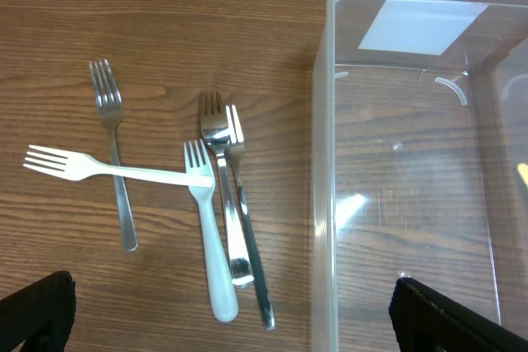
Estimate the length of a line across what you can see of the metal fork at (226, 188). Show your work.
Real size: about 18.7 cm
Edge pixels: (207, 93), (246, 286)
Apparent size = sqrt((246 - 207)^2 + (286 - 93)^2) = 197 px
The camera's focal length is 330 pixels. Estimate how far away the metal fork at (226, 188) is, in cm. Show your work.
Depth = focal length * real size / apparent size = 330 * 18.7 / 197 = 31.3 cm
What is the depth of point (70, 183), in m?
0.30
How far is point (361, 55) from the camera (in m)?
0.32
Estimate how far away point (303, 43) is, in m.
0.34
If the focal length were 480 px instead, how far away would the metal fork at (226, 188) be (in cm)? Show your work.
Depth = focal length * real size / apparent size = 480 * 18.7 / 197 = 45.6 cm
